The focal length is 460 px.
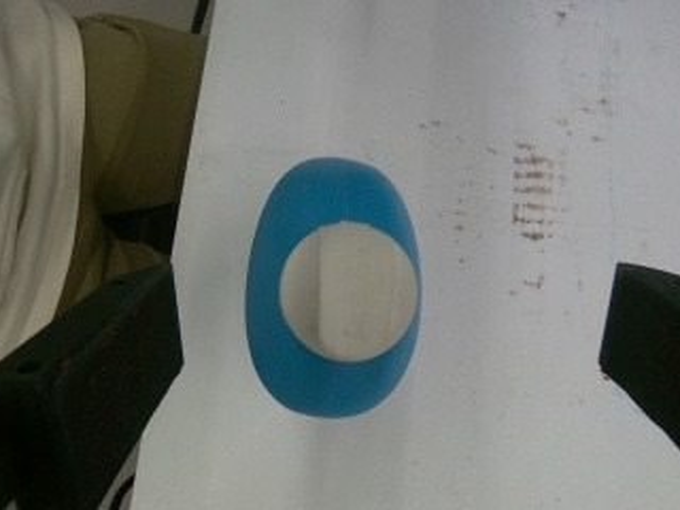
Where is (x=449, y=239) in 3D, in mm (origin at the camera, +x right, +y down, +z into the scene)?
(74, -11, 312)

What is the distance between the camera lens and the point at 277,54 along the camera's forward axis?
31.9 centimetres

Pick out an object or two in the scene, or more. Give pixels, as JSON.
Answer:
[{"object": "bottle", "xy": [332, 368]}]

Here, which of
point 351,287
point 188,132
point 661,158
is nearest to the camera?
point 351,287

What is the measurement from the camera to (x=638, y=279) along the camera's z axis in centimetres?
8.6

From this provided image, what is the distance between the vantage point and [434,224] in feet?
1.024

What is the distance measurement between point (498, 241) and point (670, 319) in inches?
9.59

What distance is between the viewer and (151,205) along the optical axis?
0.454 meters

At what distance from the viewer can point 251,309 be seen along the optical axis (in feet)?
0.424

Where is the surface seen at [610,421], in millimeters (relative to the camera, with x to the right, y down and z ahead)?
(182, 112, 304)

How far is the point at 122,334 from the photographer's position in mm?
74

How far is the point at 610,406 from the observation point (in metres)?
0.306

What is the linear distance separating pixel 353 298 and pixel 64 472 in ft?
0.191

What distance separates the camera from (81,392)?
0.208ft

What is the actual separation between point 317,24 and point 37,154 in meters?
0.225

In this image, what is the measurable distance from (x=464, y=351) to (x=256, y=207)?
0.165m

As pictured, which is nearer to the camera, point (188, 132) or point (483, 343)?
point (483, 343)

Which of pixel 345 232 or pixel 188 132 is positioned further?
pixel 188 132
